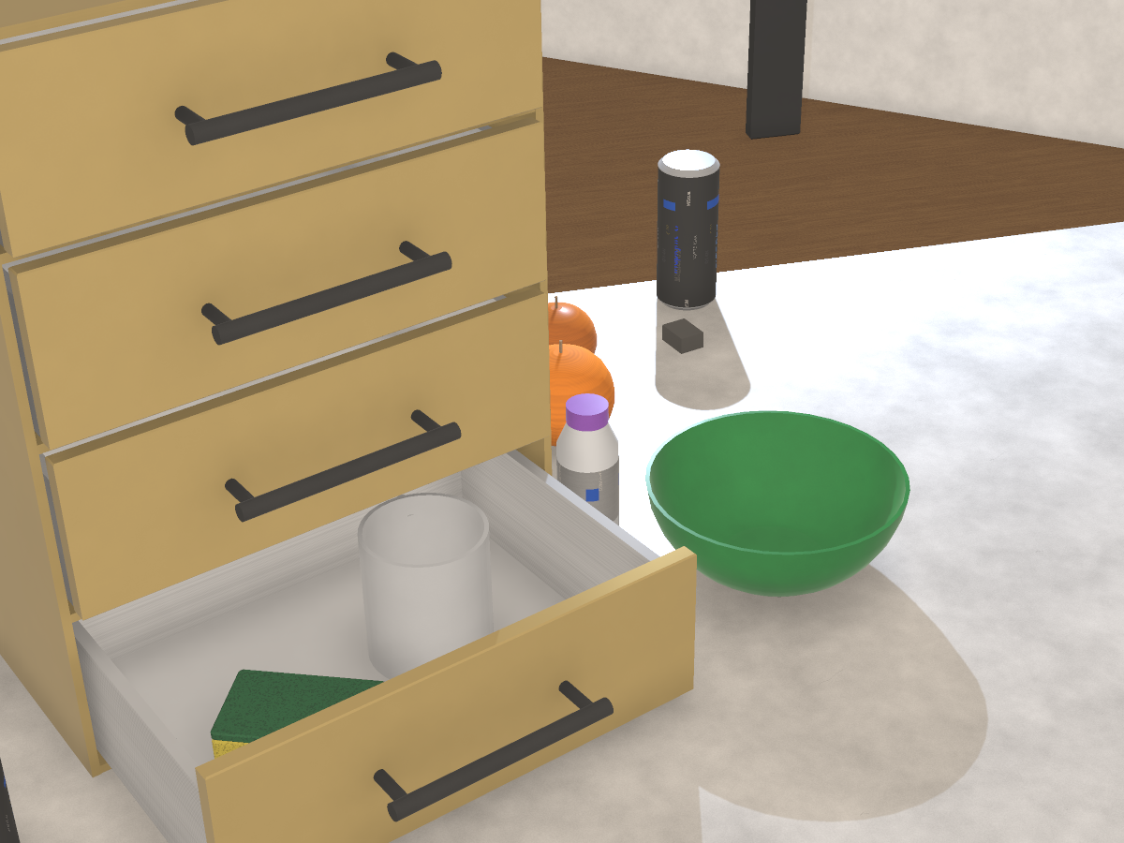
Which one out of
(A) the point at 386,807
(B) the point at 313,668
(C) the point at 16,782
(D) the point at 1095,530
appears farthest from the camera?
(D) the point at 1095,530

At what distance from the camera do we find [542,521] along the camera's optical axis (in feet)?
4.060

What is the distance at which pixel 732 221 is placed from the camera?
365.3 cm

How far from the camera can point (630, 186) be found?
149.79 inches

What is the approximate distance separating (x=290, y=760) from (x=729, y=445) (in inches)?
18.81

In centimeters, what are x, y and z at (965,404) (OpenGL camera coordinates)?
(32.5, 1.4, -147.6)

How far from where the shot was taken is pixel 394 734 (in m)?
1.019

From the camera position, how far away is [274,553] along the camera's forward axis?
1243 millimetres

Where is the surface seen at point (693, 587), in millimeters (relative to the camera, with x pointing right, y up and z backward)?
(81, -102, -1123)

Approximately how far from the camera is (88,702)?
1.108m

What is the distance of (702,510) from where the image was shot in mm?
1323

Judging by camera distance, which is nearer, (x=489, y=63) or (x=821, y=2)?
(x=489, y=63)

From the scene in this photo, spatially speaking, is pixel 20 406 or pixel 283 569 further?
pixel 283 569

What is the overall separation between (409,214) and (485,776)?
1.067ft

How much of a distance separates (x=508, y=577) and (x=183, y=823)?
0.326 m

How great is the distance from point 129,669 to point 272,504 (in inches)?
8.45

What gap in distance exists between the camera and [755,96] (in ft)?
12.976

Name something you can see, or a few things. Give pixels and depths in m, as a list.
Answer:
- can [687, 229]: 1.576 m
- block [683, 335]: 1.552 m
